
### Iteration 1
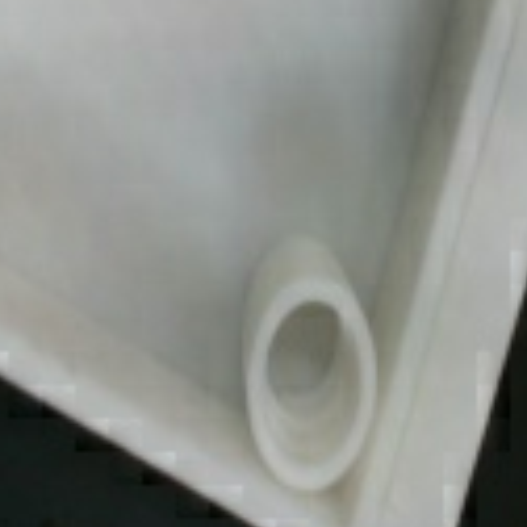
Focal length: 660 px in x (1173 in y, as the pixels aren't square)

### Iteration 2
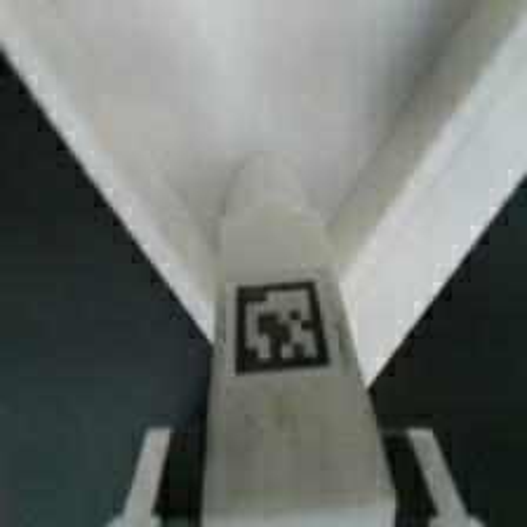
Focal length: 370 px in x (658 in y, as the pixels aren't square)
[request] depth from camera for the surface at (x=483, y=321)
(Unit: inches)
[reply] The depth is 6.6 inches.
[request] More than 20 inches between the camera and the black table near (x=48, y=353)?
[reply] no
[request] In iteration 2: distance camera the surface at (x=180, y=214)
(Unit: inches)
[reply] It's 5.5 inches away.
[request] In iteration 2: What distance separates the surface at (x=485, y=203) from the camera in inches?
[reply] 4.8 inches or so.
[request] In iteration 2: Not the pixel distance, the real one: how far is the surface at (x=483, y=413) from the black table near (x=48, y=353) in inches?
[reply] It's about 7.8 inches.
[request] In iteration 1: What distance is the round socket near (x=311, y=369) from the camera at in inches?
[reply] Somewhere near 7.6 inches.
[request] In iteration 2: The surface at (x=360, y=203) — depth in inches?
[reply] It's roughly 5.4 inches from the lens.
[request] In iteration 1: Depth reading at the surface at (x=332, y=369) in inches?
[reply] I'd say 7.5 inches.
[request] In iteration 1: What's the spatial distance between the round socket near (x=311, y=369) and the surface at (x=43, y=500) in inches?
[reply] Roughly 3.1 inches in a straight line.
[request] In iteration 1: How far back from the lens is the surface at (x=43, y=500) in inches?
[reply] 7.7 inches or so.
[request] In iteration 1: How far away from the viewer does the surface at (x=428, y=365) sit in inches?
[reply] About 6.7 inches.
